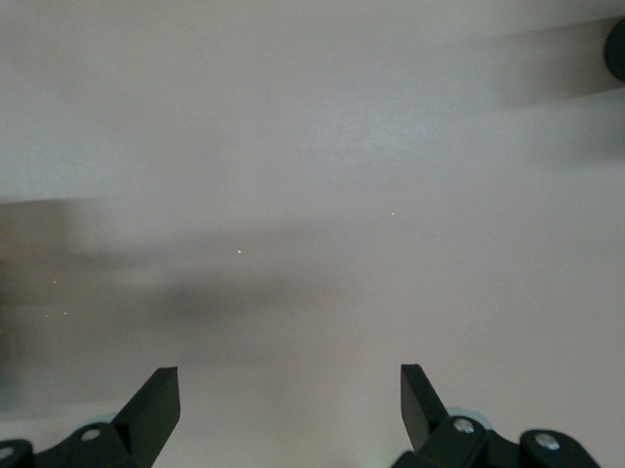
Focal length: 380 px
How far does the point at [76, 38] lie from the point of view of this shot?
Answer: 55.7 cm
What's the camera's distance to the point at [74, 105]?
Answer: 57.3 cm
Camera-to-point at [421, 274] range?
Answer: 59.9 cm
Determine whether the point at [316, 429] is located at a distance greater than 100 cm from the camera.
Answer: no
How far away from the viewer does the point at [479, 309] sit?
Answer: 60.5 cm
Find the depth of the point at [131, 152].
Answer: 58.2 cm
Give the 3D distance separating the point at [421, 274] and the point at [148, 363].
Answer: 47.8 cm
